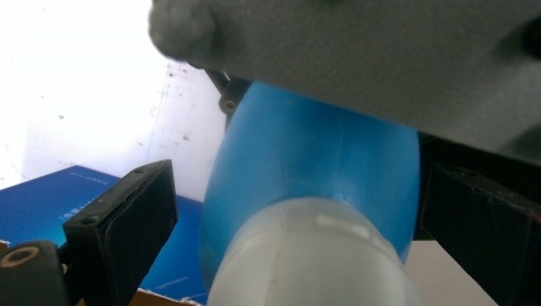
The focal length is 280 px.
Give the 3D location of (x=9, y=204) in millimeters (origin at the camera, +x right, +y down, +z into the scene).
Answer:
(-229, 45, 241)

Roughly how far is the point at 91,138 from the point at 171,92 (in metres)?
0.121

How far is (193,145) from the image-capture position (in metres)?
0.343

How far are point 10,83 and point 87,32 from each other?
0.384ft

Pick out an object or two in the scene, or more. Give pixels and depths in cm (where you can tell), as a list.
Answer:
- white cap (313,254)
- bottle (313,158): 7.0 cm

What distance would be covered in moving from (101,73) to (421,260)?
478 millimetres

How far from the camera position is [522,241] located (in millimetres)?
65

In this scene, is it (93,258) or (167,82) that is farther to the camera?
(167,82)

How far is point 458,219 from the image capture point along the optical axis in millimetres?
82

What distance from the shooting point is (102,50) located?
12.57 inches

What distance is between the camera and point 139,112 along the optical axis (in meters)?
0.335

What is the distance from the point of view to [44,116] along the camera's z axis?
1.114 ft

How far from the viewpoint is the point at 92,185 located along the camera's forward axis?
0.313 m

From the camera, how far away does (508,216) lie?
0.223 ft

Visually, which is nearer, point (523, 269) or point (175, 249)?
point (523, 269)

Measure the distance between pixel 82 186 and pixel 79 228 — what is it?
0.296 meters

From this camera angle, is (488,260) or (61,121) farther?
(61,121)

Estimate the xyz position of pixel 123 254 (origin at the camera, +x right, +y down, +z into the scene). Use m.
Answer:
(-0.038, 0.026, 0.071)
